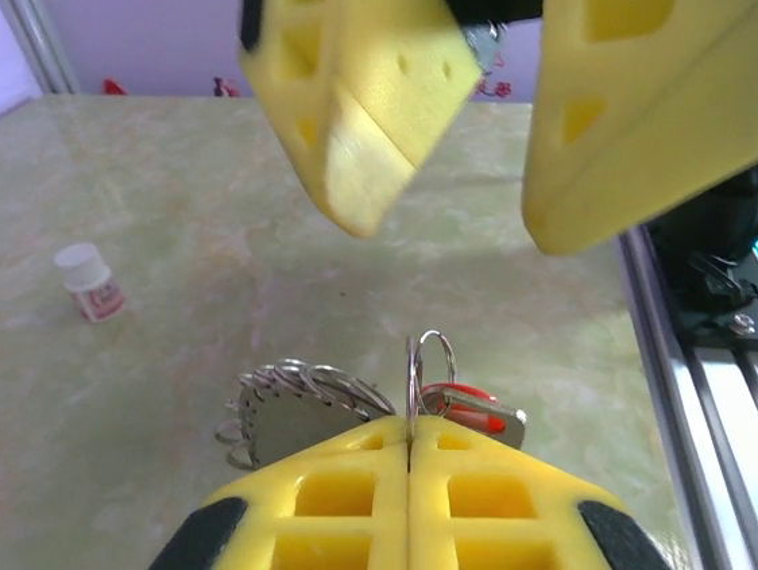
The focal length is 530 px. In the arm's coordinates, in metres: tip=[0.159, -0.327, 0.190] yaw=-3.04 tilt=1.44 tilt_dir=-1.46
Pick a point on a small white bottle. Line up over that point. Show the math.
Small white bottle: pixel (89, 282)
Where the gripper would land: below the picture
Gap right in the picture ≈ -0.223 m
Gap up in the picture ≈ 0.202 m
Picture right, in the arm's axes = (cos(yaw), sin(yaw)) = (cos(-3.04), sin(-3.04)) = (-0.995, -0.101)
Picture up, in the arm's axes = (-sin(yaw), cos(yaw)) = (0.101, -0.995)
Move = gap right × picture right + gap up × picture up = -0.223 × (-0.995, -0.101) + 0.202 × (0.101, -0.995) = (0.242, -0.178) m
Target = tip + move = (0.159, -0.327) + (0.242, -0.178) = (0.401, -0.505) m
Distance to move = √(0.242² + (-0.178)²) = 0.300 m
Lined up to begin with (within 0.02 m)? 0.300 ≥ 0.02, so no
